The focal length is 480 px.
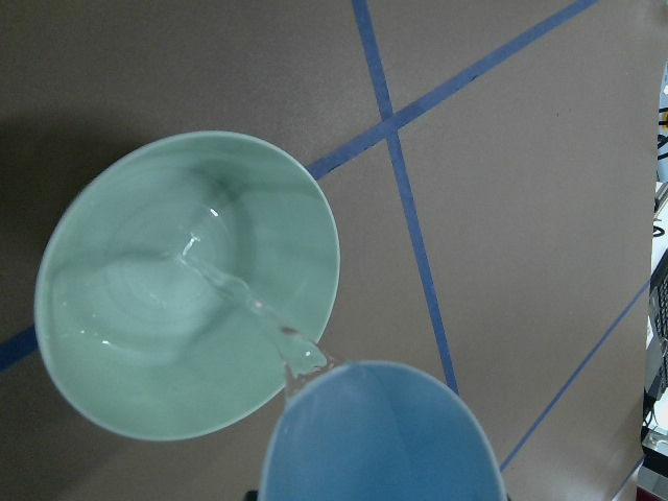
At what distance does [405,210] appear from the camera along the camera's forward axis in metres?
0.31

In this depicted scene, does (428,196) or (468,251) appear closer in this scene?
(428,196)

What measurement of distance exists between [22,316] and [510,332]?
37.6 centimetres

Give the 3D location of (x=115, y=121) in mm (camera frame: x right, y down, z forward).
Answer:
(-86, -50, 189)

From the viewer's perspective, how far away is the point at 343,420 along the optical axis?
16.3cm

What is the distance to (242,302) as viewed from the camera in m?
0.24

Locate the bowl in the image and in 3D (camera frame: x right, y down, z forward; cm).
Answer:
(296, 225), at (-1.7, -1.0, 22.0)

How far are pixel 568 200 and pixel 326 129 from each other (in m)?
0.29

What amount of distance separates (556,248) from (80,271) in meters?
0.41

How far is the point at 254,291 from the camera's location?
238 mm

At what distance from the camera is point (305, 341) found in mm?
222

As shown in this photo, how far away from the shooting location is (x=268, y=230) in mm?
229

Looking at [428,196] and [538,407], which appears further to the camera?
[538,407]

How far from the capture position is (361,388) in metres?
0.17

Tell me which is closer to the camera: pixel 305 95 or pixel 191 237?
pixel 191 237

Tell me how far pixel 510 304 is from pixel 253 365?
27.7 cm

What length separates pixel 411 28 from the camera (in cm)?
27.6

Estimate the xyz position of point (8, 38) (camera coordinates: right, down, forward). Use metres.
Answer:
(-0.110, -0.071, 0.162)
